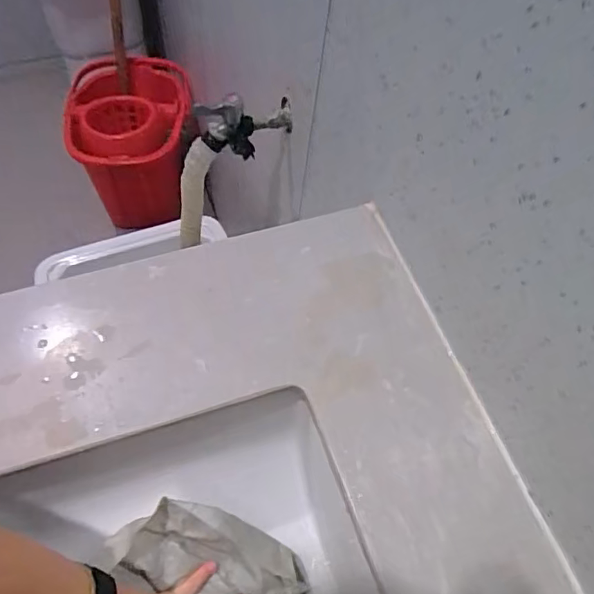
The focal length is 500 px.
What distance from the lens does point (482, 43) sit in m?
0.339

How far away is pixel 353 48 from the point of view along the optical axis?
1.698ft

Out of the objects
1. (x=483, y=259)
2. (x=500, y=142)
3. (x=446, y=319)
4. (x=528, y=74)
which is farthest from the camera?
(x=446, y=319)

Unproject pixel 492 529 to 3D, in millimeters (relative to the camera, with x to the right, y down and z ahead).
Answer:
(150, 181, 382)

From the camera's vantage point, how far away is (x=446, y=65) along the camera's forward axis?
1.250 ft

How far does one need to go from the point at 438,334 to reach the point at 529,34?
23.8 cm

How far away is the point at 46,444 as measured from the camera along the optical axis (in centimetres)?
38.3

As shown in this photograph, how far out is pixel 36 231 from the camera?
1760 millimetres

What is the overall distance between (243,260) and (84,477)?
24.8 centimetres

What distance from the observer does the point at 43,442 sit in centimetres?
38.4

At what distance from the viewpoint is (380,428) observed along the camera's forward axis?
1.356 ft

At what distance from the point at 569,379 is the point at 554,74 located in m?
0.181

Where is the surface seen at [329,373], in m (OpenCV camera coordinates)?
(0.027, 0.069, 0.437)

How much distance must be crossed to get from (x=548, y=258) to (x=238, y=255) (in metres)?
0.266

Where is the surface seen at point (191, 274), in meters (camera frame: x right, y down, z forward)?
(-0.101, -0.019, 0.479)

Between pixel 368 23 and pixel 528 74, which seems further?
pixel 368 23

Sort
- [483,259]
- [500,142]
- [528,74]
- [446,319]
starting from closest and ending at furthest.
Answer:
[528,74] → [500,142] → [483,259] → [446,319]

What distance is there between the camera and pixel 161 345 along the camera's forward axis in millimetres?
440

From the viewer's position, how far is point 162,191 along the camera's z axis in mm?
1380

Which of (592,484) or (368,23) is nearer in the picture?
(592,484)

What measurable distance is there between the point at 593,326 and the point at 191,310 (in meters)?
0.311

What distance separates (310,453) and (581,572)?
0.237 meters

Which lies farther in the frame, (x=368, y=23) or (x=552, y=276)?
(x=368, y=23)
